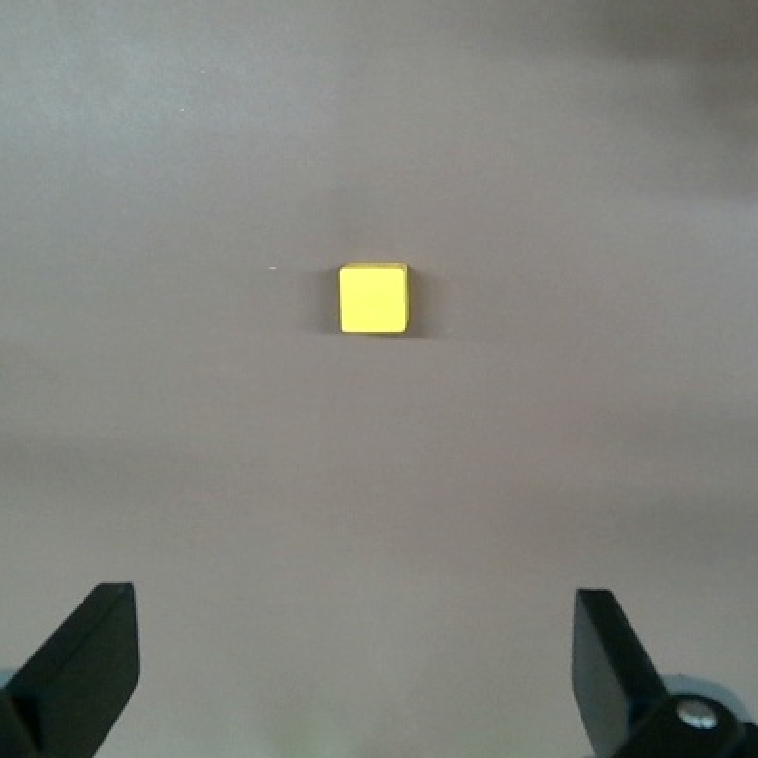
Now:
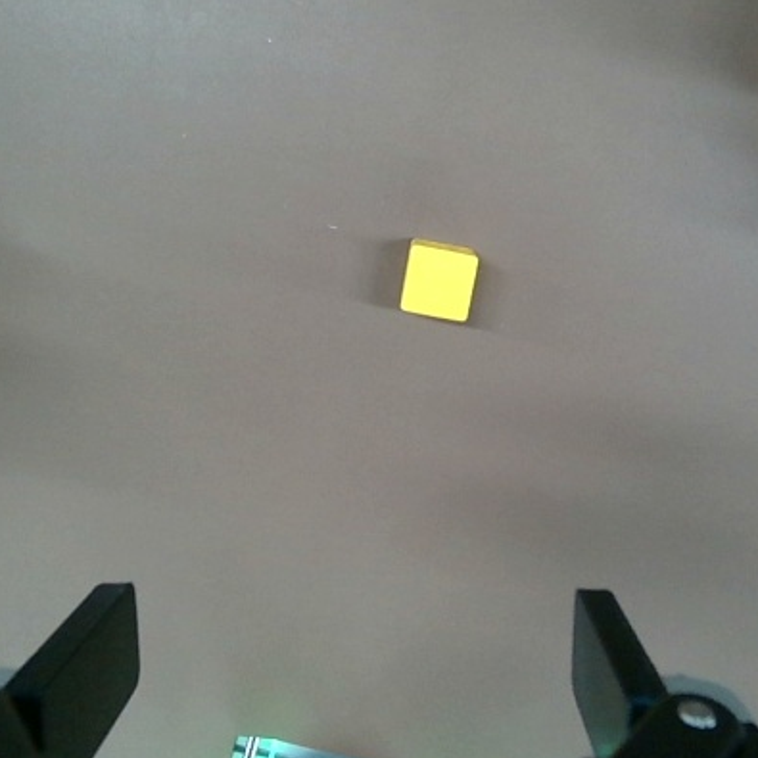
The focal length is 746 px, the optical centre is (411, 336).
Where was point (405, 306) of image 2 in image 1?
[346, 327]
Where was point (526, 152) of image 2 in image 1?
[437, 163]
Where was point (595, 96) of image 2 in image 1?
[490, 98]
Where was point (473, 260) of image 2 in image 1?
[400, 272]
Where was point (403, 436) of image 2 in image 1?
[379, 453]
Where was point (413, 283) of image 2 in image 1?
[347, 304]
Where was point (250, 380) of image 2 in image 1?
[226, 425]
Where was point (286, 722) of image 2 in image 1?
[327, 753]
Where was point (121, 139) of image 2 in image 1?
[71, 225]
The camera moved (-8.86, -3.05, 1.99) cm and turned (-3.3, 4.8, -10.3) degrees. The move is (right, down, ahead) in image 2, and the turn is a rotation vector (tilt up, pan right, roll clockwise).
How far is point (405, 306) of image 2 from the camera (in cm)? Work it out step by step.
Same point in image 1: (346, 327)
Lens distortion: small
With the camera's turn undone = (346, 327) rotated by (3.3, -4.8, 10.3) degrees = (289, 267)
Parallax in x = 289 - 405 = -116 px
Pixels from centre = 289 - 411 = -122 px
Depth = (focal length * move right - pixels from centre * move ahead) / parallax = (746 * (-8.86) - (-122) * 1.99) / (-116) = (-6609.56 - (-242.78)) / (-116) = -6366.78 / (-116) = 54.9 cm
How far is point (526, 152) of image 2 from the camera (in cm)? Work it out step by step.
Same point in image 1: (437, 163)
Lens distortion: small
With the camera's turn undone = (437, 163) rotated by (3.3, -4.8, 10.3) degrees = (410, 119)
Parallax in x = 410 - 526 = -116 px
Pixels from centre = 410 - 411 = -1 px
Depth = (focal length * move right - pixels from centre * move ahead) / parallax = (746 * (-8.86) - (-1) * 1.99) / (-116) = (-6609.56 - (-1.99)) / (-116) = -6607.57 / (-116) = 57.0 cm
